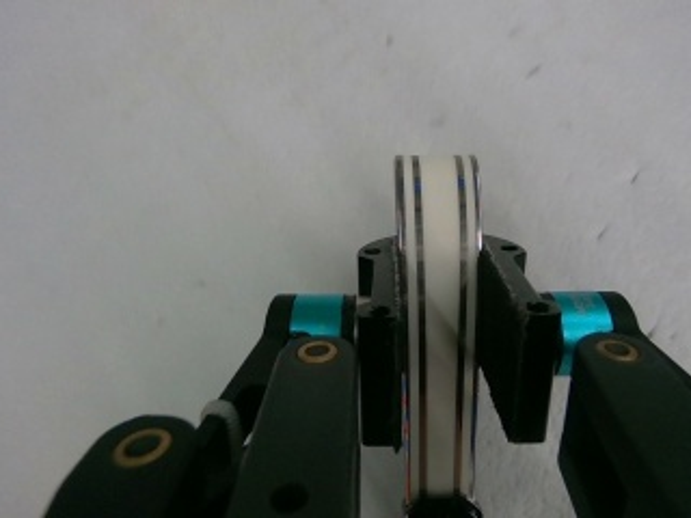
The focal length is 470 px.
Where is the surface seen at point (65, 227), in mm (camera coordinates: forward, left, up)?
(142, 80, 9)

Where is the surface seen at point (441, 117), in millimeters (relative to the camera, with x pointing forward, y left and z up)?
(134, -28, 41)

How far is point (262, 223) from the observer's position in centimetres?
13.3

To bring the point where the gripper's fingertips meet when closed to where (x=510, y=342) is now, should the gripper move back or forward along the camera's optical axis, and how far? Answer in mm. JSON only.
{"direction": "back", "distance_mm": 35}

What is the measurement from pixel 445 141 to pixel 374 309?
0.242 ft

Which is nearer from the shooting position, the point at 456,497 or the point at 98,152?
the point at 456,497

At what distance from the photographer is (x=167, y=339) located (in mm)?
128

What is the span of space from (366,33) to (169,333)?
106 millimetres

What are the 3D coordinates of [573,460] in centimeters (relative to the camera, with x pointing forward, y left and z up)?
(6.8, -3.4, -3.1)

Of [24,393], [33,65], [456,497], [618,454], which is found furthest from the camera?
[33,65]

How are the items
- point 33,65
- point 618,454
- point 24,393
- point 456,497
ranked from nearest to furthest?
1. point 618,454
2. point 456,497
3. point 24,393
4. point 33,65

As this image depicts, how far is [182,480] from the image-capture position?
5.2cm

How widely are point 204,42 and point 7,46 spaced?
0.217ft

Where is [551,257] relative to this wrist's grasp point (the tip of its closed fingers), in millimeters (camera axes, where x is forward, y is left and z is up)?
(8, -35, 7)

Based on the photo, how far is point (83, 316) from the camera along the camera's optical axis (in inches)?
5.26

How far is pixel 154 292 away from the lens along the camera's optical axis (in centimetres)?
13.2

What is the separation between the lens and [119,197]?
0.142 meters

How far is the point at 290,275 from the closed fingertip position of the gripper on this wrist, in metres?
0.038

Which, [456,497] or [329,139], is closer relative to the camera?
[456,497]

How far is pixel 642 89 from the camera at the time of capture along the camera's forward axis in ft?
0.417

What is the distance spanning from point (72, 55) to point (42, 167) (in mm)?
40

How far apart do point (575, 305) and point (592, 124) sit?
75 mm

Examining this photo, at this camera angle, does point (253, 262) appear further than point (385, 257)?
Yes

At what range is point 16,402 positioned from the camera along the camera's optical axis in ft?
0.426

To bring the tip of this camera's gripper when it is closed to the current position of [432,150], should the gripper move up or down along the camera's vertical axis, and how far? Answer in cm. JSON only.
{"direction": "up", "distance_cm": 3.7}

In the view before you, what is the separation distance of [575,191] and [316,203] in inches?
2.81

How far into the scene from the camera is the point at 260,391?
74 mm
